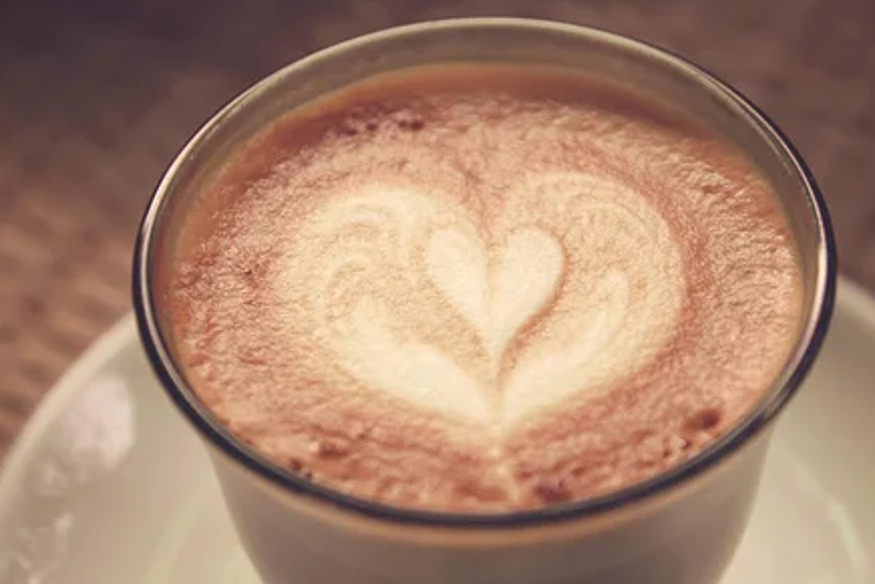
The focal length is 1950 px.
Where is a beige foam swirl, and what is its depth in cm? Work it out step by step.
Location: (491, 295)
Edges: (282, 290), (680, 290)
Apparent size = 680 - 282 = 398 px
Physical size ~ 5.3 cm
Depth = focal length * physical size / apparent size = 1950 * 5.3 / 398 = 26.0 cm
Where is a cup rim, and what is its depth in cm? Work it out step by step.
Location: (538, 514)
Edges: (139, 321), (833, 290)
Apparent size = sqrt((833 - 139)**2 + (321 - 290)**2) = 695 px
Physical size ~ 8.2 cm
Depth = focal length * physical size / apparent size = 1950 * 8.2 / 695 = 23.0 cm
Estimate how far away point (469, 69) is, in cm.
28.9
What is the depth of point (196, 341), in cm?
25.0
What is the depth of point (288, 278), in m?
0.259
